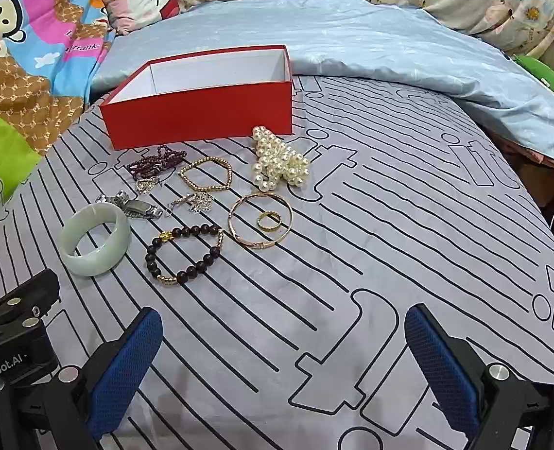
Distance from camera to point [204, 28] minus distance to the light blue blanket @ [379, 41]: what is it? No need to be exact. around 4 inches
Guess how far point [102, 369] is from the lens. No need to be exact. around 3 inches
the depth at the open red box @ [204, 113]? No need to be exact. around 12 inches
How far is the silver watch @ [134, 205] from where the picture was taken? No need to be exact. around 10 inches
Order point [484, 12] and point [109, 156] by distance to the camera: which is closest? point [109, 156]
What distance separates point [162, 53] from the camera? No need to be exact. around 20 inches
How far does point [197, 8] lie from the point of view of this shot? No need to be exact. around 36 inches
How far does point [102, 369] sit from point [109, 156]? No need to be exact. around 13 inches
